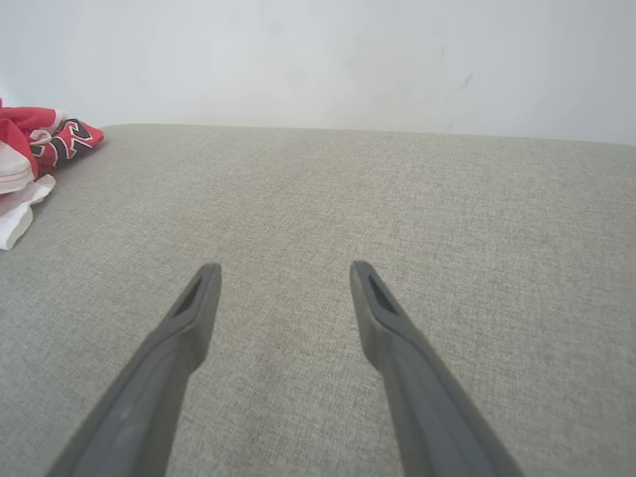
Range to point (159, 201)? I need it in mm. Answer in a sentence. It's 266 mm away.
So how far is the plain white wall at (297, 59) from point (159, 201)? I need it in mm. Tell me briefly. About 341 mm.
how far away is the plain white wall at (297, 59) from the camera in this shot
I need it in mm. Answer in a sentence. It's 496 mm away.
